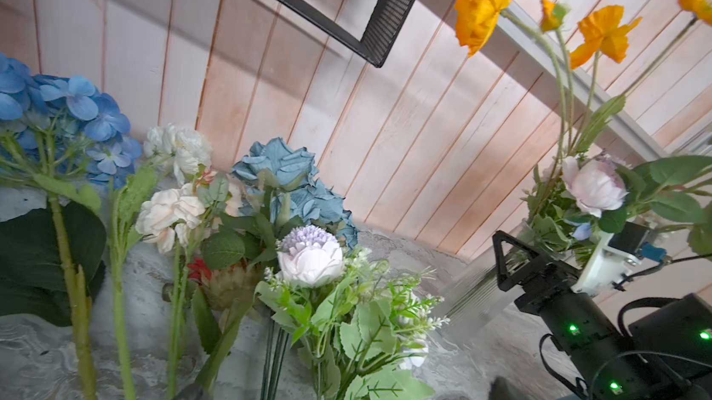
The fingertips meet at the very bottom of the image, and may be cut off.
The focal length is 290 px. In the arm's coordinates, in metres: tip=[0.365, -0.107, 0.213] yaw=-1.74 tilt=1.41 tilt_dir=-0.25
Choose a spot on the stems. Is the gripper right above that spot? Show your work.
Stems: pixel (272, 389)
Where the gripper would land: below the image
Error right in the image ~ 0.017 m
Error up in the image ~ 0.081 m
Image right, in the arm's axes = (cos(yaw), sin(yaw)) = (cos(-1.74), sin(-1.74)) = (-0.168, -0.986)
Image up, in the arm's axes = (-sin(yaw), cos(yaw)) = (0.986, -0.168)
Move = error right * image right + error up * image up = 0.017 * (-0.168, -0.986) + 0.081 * (0.986, -0.168) = (0.077, -0.030) m
New position = tip + move = (0.365, -0.107) + (0.077, -0.030) = (0.442, -0.137) m
Length of the move = sqrt(0.077**2 + (-0.030)**2) = 0.083 m
Lined up (within 0.02 m)? 0.083 >= 0.02, so no
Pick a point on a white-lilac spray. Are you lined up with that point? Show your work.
White-lilac spray: pixel (312, 256)
Where the gripper would land: below the image
Error right in the image ~ 0.003 m
Error up in the image ~ 0.129 m
Image right, in the arm's axes = (cos(yaw), sin(yaw)) = (cos(-1.74), sin(-1.74)) = (-0.168, -0.986)
Image up, in the arm's axes = (-sin(yaw), cos(yaw)) = (0.986, -0.168)
Move = error right * image right + error up * image up = 0.003 * (-0.168, -0.986) + 0.129 * (0.986, -0.168) = (0.127, -0.025) m
New position = tip + move = (0.365, -0.107) + (0.127, -0.025) = (0.492, -0.132) m
Length of the move = sqrt(0.127**2 + (-0.025)**2) = 0.129 m
Lined up (within 0.02 m)? 0.129 >= 0.02, so no
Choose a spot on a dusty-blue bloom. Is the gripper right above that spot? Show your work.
Dusty-blue bloom: pixel (282, 168)
Where the gripper would land: below the image
Error right in the image ~ -0.042 m
Error up in the image ~ 0.238 m
Image right, in the arm's axes = (cos(yaw), sin(yaw)) = (cos(-1.74), sin(-1.74)) = (-0.168, -0.986)
Image up, in the arm's axes = (-sin(yaw), cos(yaw)) = (0.986, -0.168)
Move = error right * image right + error up * image up = -0.042 * (-0.168, -0.986) + 0.238 * (0.986, -0.168) = (0.242, 0.001) m
New position = tip + move = (0.365, -0.107) + (0.242, 0.001) = (0.607, -0.106) m
Length of the move = sqrt(0.242**2 + 0.001**2) = 0.242 m
Lined up (within 0.02 m)? 0.242 >= 0.02, so no
